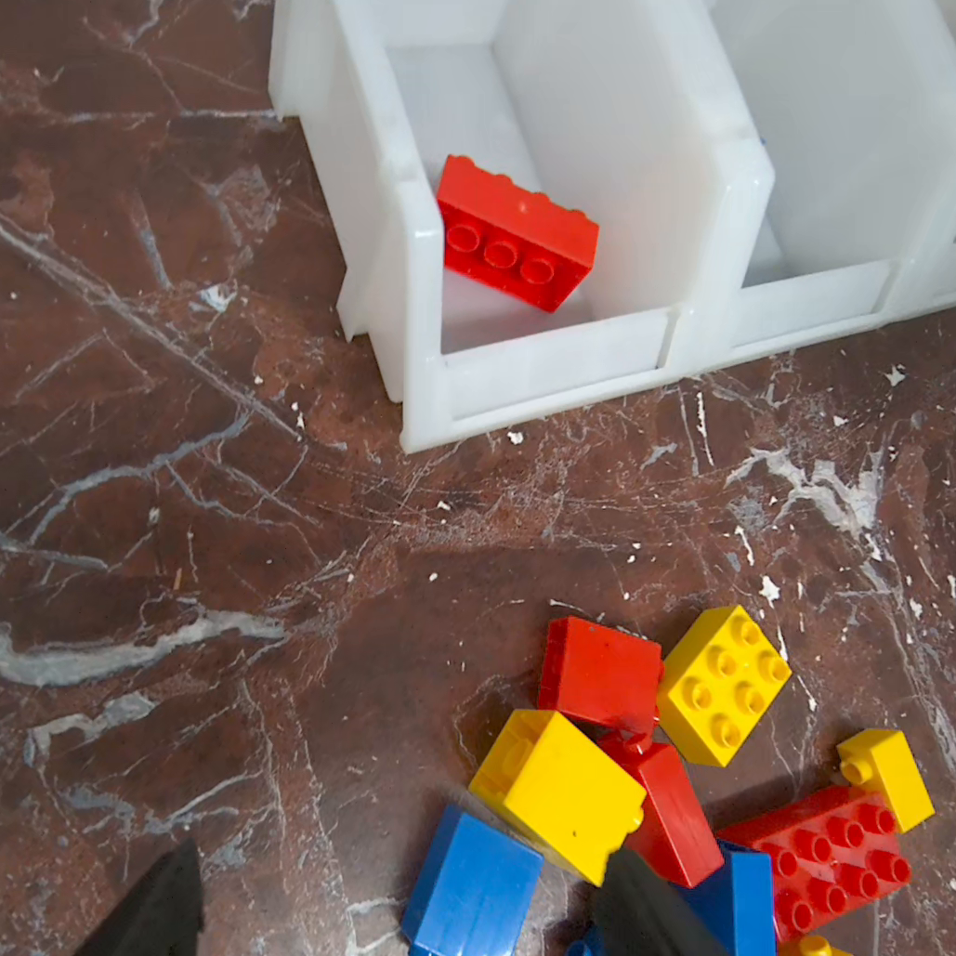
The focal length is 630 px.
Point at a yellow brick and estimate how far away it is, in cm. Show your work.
Position in the image: (561, 793)
Edges: (527, 835), (598, 748)
Size in the image = √((598 − 527)² + (835 − 748)²) = 112 px
Actual size ≈ 3.4 cm
Depth = focal length × actual size ÷ size in the image = 630 × 3.4 ÷ 112 = 19.1 cm
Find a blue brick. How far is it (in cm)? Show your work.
Position in the image: (480, 870)
Edges: (417, 880), (524, 922)
Size in the image = √((524 − 417)² + (922 − 880)²) = 115 px
Actual size ≈ 3.6 cm
Depth = focal length × actual size ÷ size in the image = 630 × 3.6 ÷ 115 = 19.7 cm
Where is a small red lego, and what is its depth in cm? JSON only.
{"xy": [517, 240], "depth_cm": 23.3}
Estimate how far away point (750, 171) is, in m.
0.202
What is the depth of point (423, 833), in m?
0.210
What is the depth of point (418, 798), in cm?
21.2
